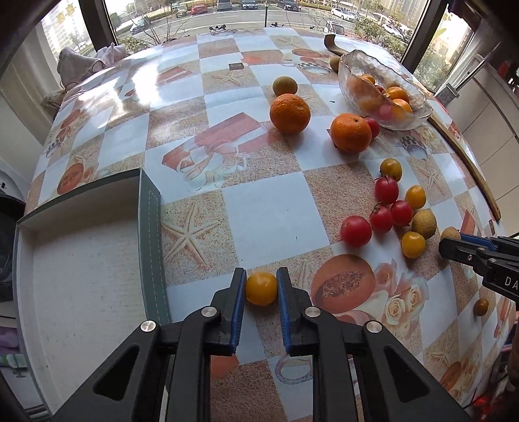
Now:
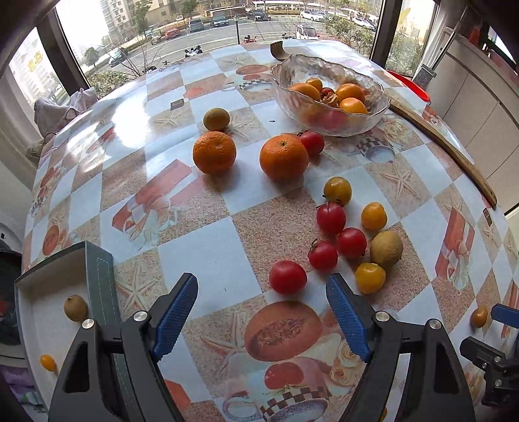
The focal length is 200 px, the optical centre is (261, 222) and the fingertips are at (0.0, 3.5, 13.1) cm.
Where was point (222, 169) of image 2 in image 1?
[296, 129]
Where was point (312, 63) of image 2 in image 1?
[368, 61]
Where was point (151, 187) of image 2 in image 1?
[214, 132]
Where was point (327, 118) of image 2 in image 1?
[385, 110]
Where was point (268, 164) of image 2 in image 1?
[340, 134]
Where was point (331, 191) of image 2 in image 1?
[388, 168]
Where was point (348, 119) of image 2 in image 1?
[401, 116]
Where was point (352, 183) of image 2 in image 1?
[402, 166]
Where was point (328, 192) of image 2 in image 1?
[384, 169]
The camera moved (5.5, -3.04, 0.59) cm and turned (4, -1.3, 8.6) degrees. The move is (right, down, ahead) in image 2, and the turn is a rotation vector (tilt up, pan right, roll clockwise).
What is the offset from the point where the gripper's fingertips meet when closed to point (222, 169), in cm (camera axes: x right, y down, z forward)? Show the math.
Match in image 1: (296, 129)
Lens distortion: small
Without the rotation = (296, 129) rotated by (-4, 1.3, -8.6) degrees = (287, 141)
Parallax in x = 287 - 222 = 65 px
Pixels from centre = 287 - 261 = 26 px
Depth = (focal length * move right - pixels from centre * move ahead) / parallax = (200 * 5.5 - 26 * 0.59) / 65 = (1100 - 15.34) / 65 = 1084.66 / 65 = 16.7 cm
Right of the camera ~ -3.4 cm
Down from the camera ~ -4.5 cm
Offset = (right, down, depth) - fingertips = (-3.4, -4.5, 16.7) - (0.0, 3.5, 13.1) = (-3.4, -8.0, 3.6) cm
Between the fingers? no
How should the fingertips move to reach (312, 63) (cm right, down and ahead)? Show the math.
Match in image 1: (368, 61)
Lens distortion: too large to triangulate
Depth ~ 18.7 cm
Right of the camera ~ 6.4 cm
Down from the camera ~ -20.0 cm
Offset = (right, down, depth) - fingertips = (6.4, -20.0, 18.7) - (0.0, 3.5, 13.1) = (6.4, -23.5, 5.6) cm
Between the fingers? no
